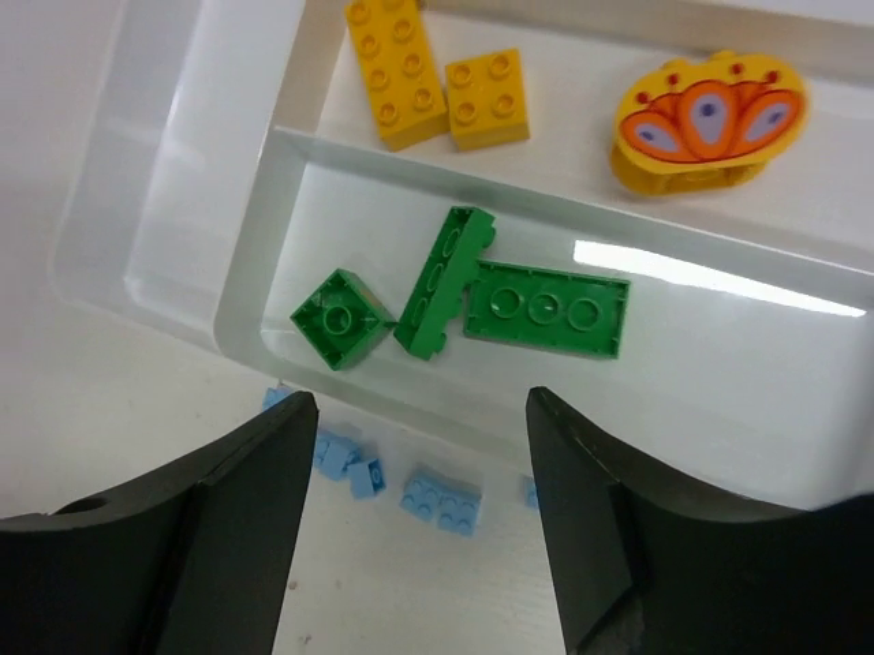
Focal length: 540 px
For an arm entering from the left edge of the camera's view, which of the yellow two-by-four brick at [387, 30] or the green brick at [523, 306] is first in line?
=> the yellow two-by-four brick
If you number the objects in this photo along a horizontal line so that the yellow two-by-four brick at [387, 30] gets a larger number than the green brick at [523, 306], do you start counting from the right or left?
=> right
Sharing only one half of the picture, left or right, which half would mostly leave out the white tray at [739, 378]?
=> left
